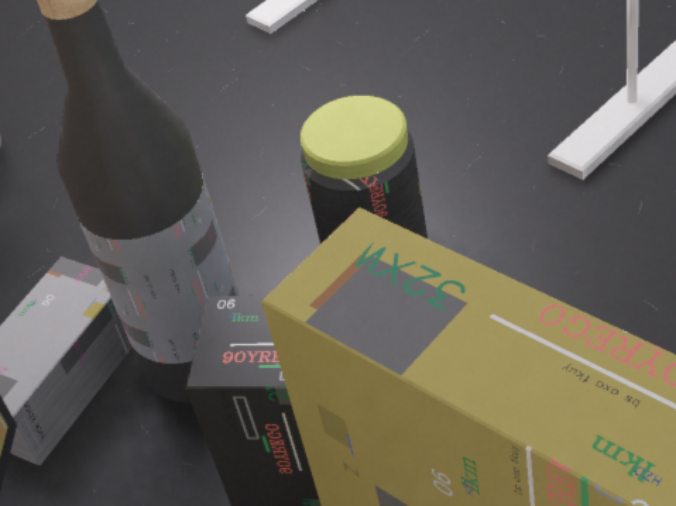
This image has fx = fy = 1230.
The photo places the jar @ <360, 165> at a depth of seventy-five centimetres.
The distance between the lens and point <623, 353> is thirty-seven centimetres.
The direct distance between point <261, 463> and the jar @ <360, 165> works out to twenty-one centimetres.
The depth of the box @ <55, 354> is seventy-six centimetres.
The camera sees the bottle @ <133, 185> at a depth of sixty-six centimetres.
Point <582, 408> appears at a camera distance of thirty-six centimetres.
